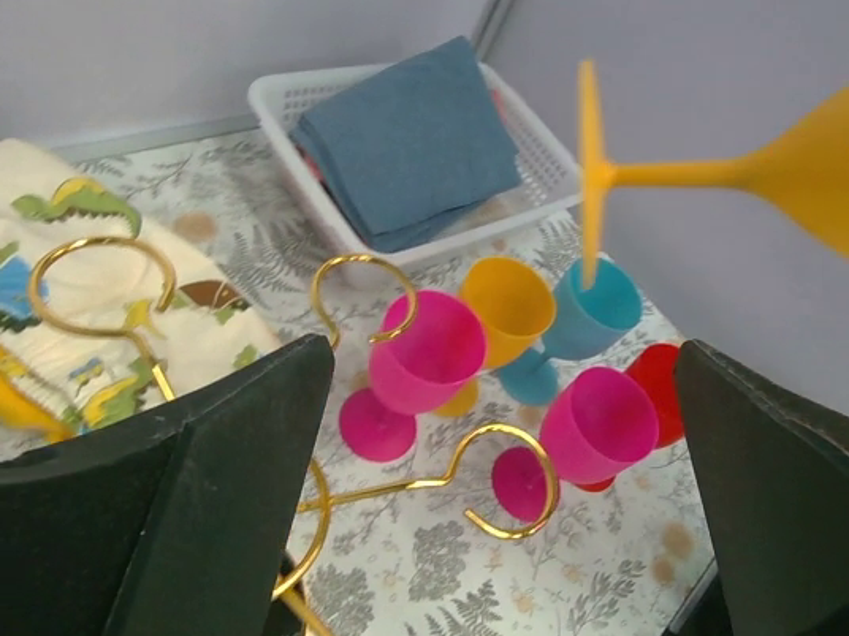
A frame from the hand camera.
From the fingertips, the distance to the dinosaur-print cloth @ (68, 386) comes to 43.3 centimetres.
